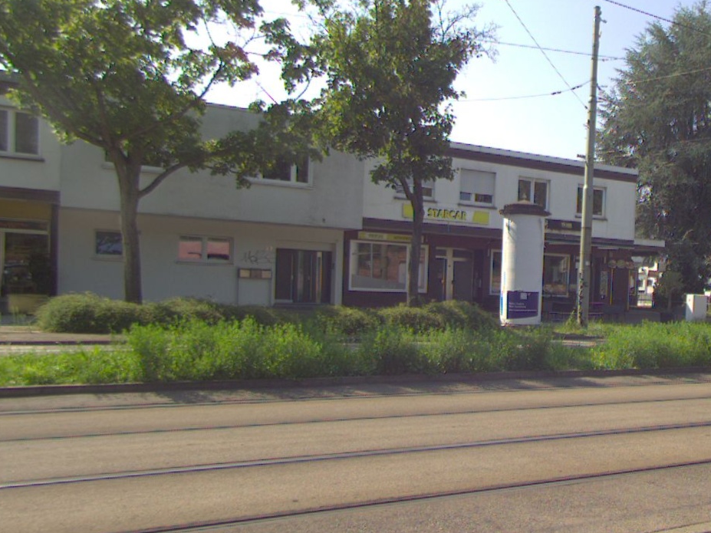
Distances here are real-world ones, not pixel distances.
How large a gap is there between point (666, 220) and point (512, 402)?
43.0 metres

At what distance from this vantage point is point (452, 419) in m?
8.02

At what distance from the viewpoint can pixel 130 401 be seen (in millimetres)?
8971

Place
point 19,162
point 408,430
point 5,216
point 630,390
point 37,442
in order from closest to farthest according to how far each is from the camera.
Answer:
point 37,442, point 408,430, point 630,390, point 19,162, point 5,216

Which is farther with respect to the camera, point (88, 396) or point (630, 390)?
point (630, 390)

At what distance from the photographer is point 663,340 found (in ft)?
44.2

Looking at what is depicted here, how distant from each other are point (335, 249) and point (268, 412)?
75.9 feet

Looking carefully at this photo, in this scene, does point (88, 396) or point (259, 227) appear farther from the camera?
point (259, 227)

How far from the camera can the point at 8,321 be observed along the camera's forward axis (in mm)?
18876

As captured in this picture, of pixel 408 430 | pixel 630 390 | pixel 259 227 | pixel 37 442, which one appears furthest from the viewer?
pixel 259 227

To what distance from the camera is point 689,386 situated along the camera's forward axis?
10919 mm

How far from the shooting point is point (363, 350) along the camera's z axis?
1139 centimetres

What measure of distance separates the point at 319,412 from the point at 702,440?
409cm

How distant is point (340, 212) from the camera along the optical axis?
96.4ft

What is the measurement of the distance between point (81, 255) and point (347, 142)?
34.0 feet

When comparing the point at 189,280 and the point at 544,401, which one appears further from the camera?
the point at 189,280

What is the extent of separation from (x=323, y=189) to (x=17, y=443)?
74.7 feet

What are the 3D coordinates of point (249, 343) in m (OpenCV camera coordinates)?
(-1.37, 1.00, 10.48)

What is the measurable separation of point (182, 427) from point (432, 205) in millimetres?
24196

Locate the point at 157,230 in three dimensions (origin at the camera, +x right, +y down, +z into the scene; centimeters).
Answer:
(-685, -117, 2891)

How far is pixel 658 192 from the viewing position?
142 feet

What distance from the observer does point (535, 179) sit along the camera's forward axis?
124ft

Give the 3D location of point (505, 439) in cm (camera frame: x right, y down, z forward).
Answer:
(142, 159, 702)
